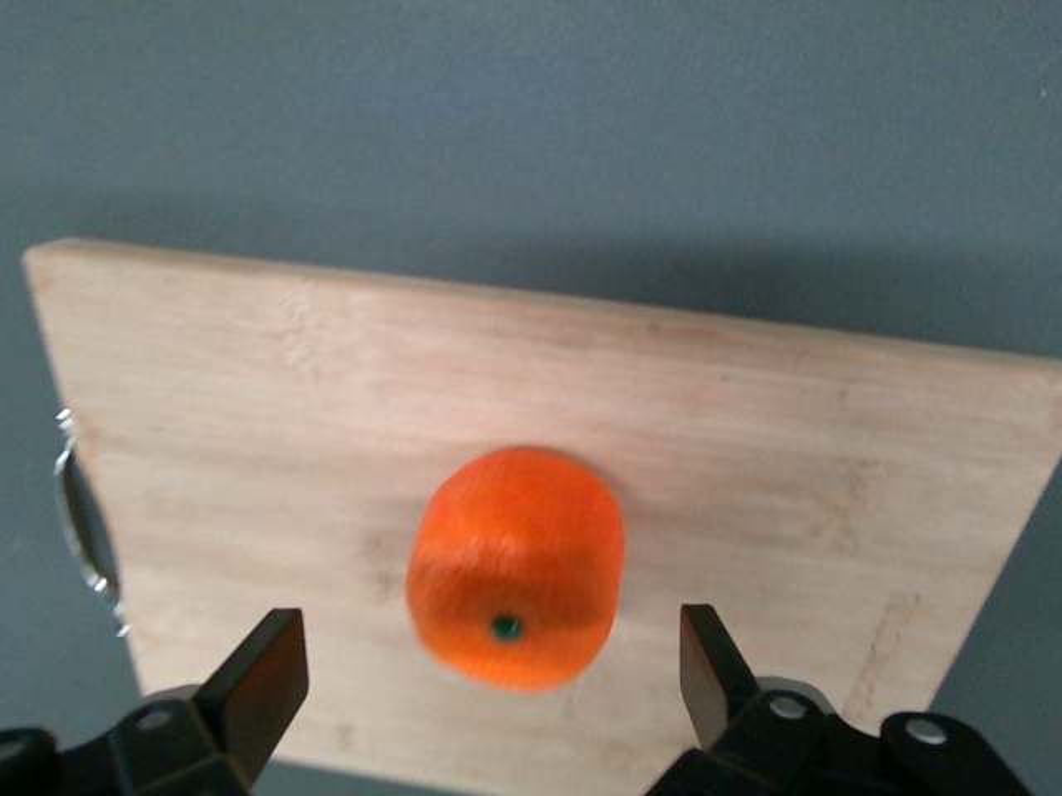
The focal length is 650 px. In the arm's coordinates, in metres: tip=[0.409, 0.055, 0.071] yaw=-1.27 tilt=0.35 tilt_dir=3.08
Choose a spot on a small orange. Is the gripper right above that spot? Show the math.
Small orange: pixel (515, 572)
Spot straight below the gripper: (504, 612)
Gap right in the picture ≈ 0.004 m
Gap up in the picture ≈ 0.011 m
Picture right, in the arm's axes = (cos(yaw), sin(yaw)) = (cos(-1.27), sin(-1.27)) = (0.296, -0.955)
Picture up, in the arm's axes = (-sin(yaw), cos(yaw)) = (0.955, 0.296)
Move = gap right * picture right + gap up * picture up = 0.004 * (0.296, -0.955) + 0.011 * (0.955, 0.296) = (0.012, -0.001) m
Goal = tip + move = (0.409, 0.055) + (0.012, -0.001) = (0.421, 0.054) m
Distance to move = sqrt(0.012^2 + (-0.001)^2) = 0.012 m
Lined up (within 0.02 m)? 0.012 < 0.02, so yes
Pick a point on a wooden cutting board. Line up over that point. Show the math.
Wooden cutting board: pixel (835, 488)
Spot straight below the gripper: (504, 612)
Gap right in the picture ≈ 0.100 m
Gap up in the picture ≈ 0.013 m
Picture right, in the arm's axes = (cos(yaw), sin(yaw)) = (cos(-1.27), sin(-1.27)) = (0.296, -0.955)
Picture up, in the arm's axes = (-sin(yaw), cos(yaw)) = (0.955, 0.296)
Move = gap right * picture right + gap up * picture up = 0.100 * (0.296, -0.955) + 0.013 * (0.955, 0.296) = (0.042, -0.092) m
Goal = tip + move = (0.409, 0.055) + (0.042, -0.092) = (0.451, -0.037) m
Distance to move = sqrt(0.042^2 + (-0.092)^2) = 0.101 m
Lined up before moving (within 0.02 m)? 0.101 >= 0.02, so no
